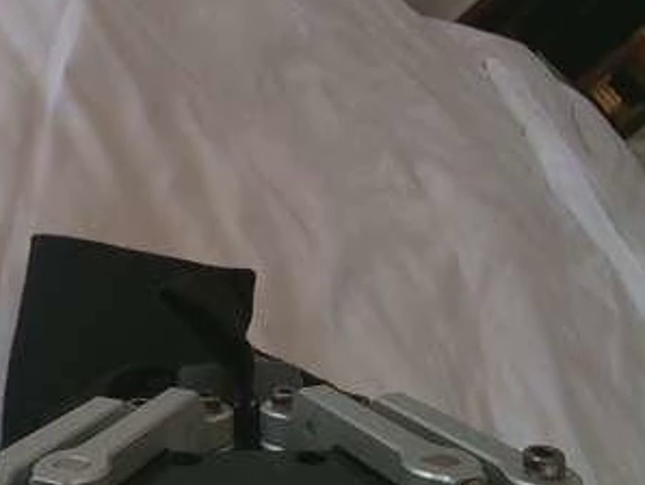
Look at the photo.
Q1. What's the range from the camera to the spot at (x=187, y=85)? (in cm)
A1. 55.4 centimeters

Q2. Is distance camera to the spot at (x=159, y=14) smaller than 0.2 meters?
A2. No

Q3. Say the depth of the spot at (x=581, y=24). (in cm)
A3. 353.5 centimeters

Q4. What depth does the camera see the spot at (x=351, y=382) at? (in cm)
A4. 48.8 centimeters

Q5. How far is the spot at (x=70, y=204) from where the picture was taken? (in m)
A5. 0.368 meters

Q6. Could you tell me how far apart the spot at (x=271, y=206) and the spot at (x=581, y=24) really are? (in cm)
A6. 328.1 centimeters

